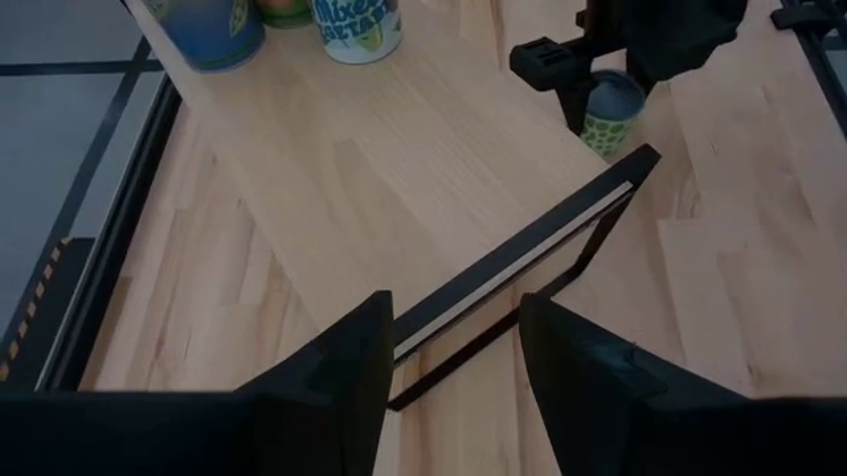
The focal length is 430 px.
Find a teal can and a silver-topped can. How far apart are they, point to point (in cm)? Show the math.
Teal can: at (213, 28), depth: about 29.8 cm
Silver-topped can: at (360, 25), depth: about 29.2 cm
Offset across the image: about 10.4 cm
Depth offset = 29.8 - 29.2 = 0.6 cm
Total distance = sqrt(offset across the image^2 + depth offset^2) = sqrt(10.4^2 + 0.6^2) = 10.4 cm
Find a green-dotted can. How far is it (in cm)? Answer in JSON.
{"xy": [616, 99], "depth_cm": 40.1}
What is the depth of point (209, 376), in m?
0.373
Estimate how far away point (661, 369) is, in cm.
6.7
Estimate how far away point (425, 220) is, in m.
0.256
